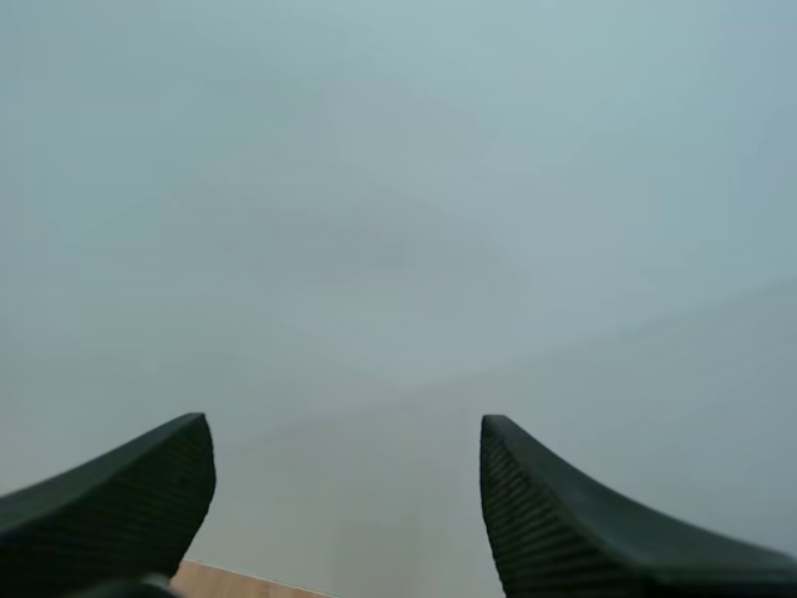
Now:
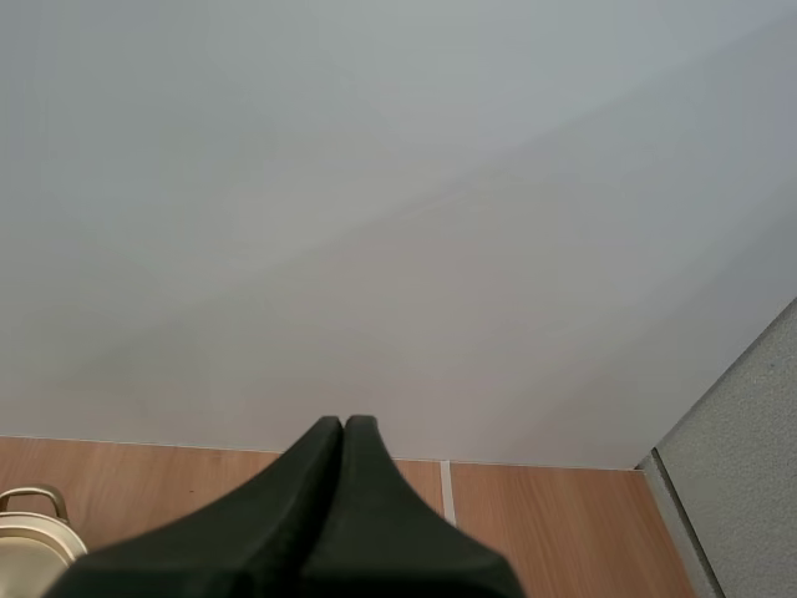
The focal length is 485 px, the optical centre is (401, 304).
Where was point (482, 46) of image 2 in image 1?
[654, 202]
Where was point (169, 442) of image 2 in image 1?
[219, 570]
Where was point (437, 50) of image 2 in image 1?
[597, 202]
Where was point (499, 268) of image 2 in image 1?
[635, 444]
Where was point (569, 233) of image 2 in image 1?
[733, 415]
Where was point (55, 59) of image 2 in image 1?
[180, 187]
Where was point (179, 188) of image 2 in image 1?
[279, 320]
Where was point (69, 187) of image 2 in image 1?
[168, 307]
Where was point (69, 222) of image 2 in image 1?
[161, 340]
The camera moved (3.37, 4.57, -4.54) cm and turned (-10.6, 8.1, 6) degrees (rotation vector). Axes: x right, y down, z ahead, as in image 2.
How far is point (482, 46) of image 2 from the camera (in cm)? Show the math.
In image 1: (654, 202)
Lens distortion: small
With the camera's turn undone = (654, 202) rotated by (10.6, -8.1, -6) degrees = (568, 90)
Shift in x = 568 − 482 = 86 px
Pixels from centre = 568 − 401 = 167 px
Depth = (focal length × move right − pixels from centre × move ahead) / shift = (485 × 3.37 − 167 × (-4.54)) / 86 = (1634.45 − (-758.18)) / 86 = 2392.63 / 86 = 27.8 cm
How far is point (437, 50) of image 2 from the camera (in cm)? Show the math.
In image 1: (597, 202)
Lens distortion: small
With the camera's turn undone = (597, 202) rotated by (10.6, -8.1, -6) degrees = (514, 93)
Shift in x = 514 − 437 = 77 px
Pixels from centre = 514 − 401 = 113 px
Depth = (focal length × move right − pixels from centre × move ahead) / shift = (485 × 3.37 − 113 × (-4.54)) / 77 = (1634.45 − (-513.02)) / 77 = 2147.47 / 77 = 27.9 cm
